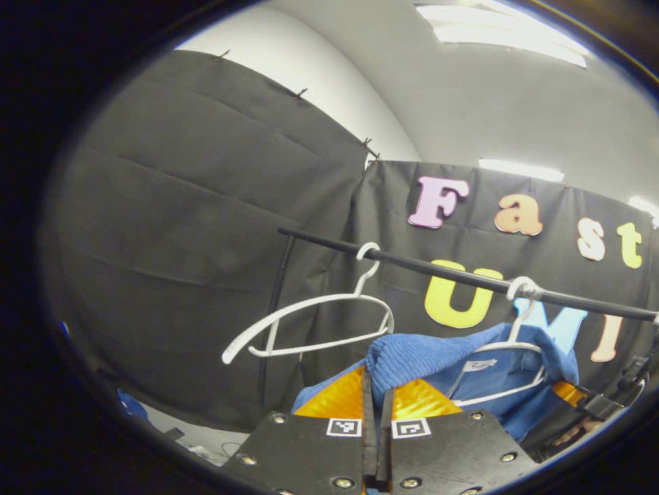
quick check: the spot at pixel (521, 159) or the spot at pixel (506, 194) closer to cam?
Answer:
Pretty sure it's the spot at pixel (506, 194).
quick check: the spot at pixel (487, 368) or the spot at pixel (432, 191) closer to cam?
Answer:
Pretty sure it's the spot at pixel (487, 368).
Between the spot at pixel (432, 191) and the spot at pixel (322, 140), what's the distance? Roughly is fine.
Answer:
Close to 70 cm.
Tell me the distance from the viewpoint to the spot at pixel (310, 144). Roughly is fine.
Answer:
107 cm or so.
